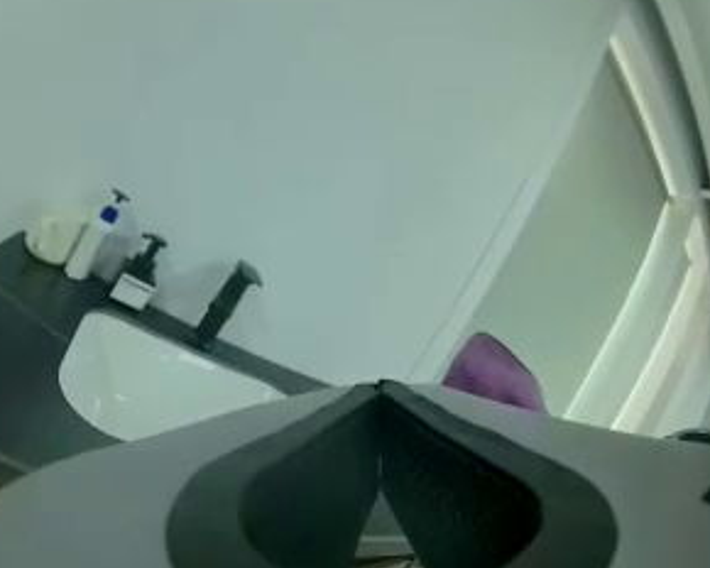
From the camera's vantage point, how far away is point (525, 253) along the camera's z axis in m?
1.549

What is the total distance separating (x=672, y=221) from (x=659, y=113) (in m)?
1.108

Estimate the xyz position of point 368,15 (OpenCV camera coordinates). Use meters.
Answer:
(0.031, -0.640, 0.737)

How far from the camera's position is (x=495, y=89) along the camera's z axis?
983 millimetres

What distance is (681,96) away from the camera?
1697mm

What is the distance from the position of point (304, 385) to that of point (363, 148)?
616 mm

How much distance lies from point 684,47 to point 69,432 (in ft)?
8.612

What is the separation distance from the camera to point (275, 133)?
752 mm

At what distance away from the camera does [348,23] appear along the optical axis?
28.57 inches

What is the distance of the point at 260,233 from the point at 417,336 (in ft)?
1.947

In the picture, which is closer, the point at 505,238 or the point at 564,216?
the point at 505,238

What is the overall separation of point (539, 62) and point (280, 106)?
36.87 inches

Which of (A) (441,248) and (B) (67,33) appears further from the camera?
(A) (441,248)

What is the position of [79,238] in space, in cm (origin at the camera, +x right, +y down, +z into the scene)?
(-52.8, -6.4, 61.7)

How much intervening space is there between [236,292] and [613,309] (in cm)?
255.6

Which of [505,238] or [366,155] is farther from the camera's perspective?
[505,238]

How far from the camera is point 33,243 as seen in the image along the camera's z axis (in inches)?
21.98

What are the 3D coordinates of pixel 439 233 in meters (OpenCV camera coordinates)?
(0.248, -0.143, 1.063)

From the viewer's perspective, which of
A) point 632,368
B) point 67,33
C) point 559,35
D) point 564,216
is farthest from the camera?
point 632,368

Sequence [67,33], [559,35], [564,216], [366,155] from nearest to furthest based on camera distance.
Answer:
[67,33] → [366,155] → [559,35] → [564,216]

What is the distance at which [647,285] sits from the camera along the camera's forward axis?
240.3cm

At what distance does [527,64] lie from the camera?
1013 mm

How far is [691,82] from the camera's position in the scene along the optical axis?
1447 millimetres
